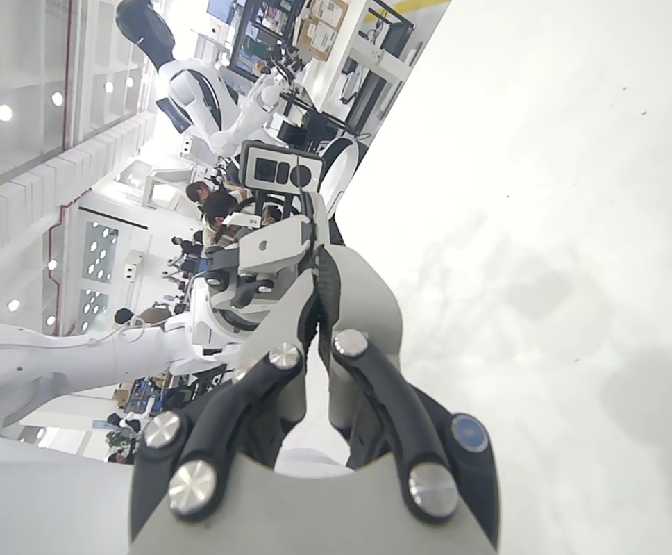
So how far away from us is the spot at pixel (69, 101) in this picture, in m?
About 4.243 m.

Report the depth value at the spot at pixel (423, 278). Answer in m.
About 0.339 m.

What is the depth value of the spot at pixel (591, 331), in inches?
About 7.6 in.

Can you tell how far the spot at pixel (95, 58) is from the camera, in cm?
About 444.7 cm.

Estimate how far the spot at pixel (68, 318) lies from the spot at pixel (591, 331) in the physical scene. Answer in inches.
About 262.1 in.

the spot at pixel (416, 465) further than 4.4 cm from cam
Yep.

